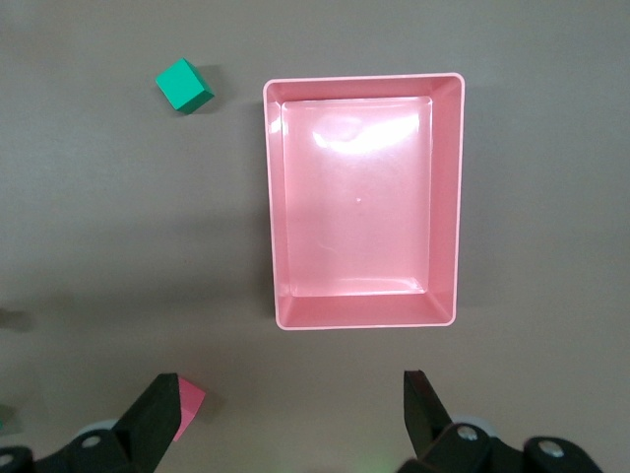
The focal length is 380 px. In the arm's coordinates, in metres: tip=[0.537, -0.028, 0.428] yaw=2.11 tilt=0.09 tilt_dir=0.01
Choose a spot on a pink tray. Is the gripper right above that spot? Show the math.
Pink tray: at (364, 81)
Where the gripper would land: (319, 224)
Gap right in the picture: about 0.060 m
Gap up in the picture: about 0.188 m
Picture right, in the arm's axes = (cos(yaw), sin(yaw)) = (cos(2.11), sin(2.11)) = (-0.513, 0.858)
Picture up, in the arm's axes = (-sin(yaw), cos(yaw)) = (-0.858, -0.513)
Move = gap right * picture right + gap up * picture up = 0.060 * (-0.513, 0.858) + 0.188 * (-0.858, -0.513) = (-0.192, -0.045) m
Target = tip + move = (0.537, -0.028) + (-0.192, -0.045) = (0.345, -0.073) m
Length of the move = sqrt((-0.192)^2 + (-0.045)^2) = 0.197 m
Lined up (within 0.02 m)? 0.197 >= 0.02, so no
